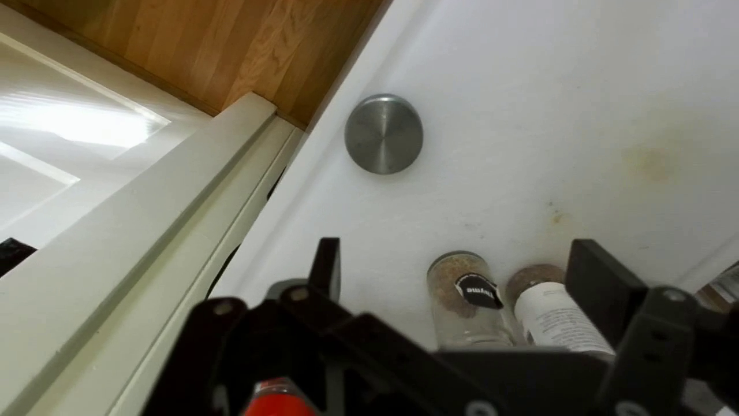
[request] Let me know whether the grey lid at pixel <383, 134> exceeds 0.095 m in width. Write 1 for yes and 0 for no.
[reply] 0
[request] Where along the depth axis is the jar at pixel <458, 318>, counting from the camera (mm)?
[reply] 212 mm
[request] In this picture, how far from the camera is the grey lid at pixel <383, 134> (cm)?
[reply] 23.2 cm
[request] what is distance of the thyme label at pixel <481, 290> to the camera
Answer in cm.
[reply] 23.9 cm
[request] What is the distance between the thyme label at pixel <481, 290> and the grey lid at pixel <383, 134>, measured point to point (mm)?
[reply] 103 mm
